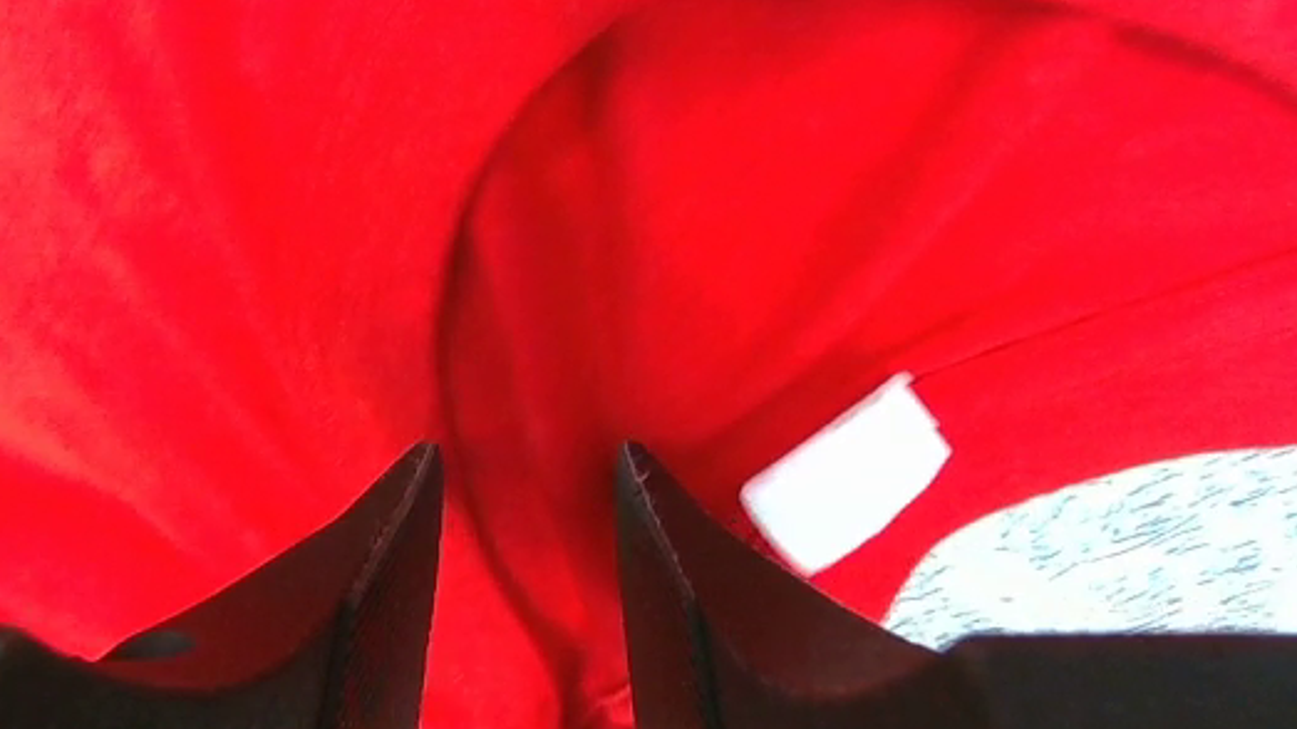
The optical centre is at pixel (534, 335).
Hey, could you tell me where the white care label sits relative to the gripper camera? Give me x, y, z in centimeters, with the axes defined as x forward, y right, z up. 14.0, 4.6, -2.0
